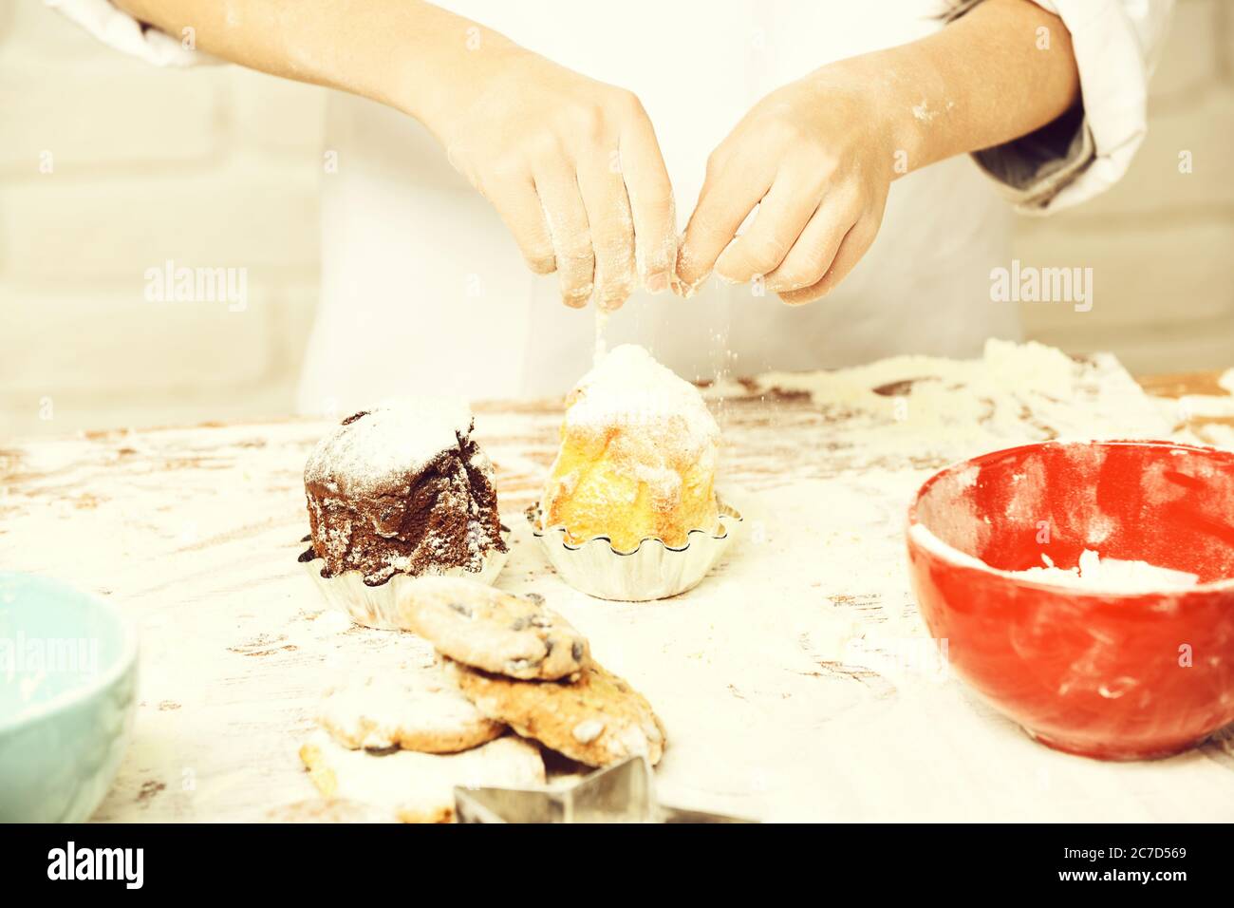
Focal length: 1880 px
Of the stack of cookie at pixel <476, 708> and the foil cupcake liner at pixel <389, 592>, the more remote from the camera is the foil cupcake liner.
Relative to the camera, the chocolate muffin at pixel <402, 494> sits at a depth of 25.9 inches.
The breadth of the yellow muffin at pixel <634, 456> is about 2.2 inches.
Side to side, the width of the chocolate muffin at pixel <402, 494> is about 2.6 inches.
The span of the metal cookie cutter at pixel <580, 801> along its longest direction is 3.3 inches.
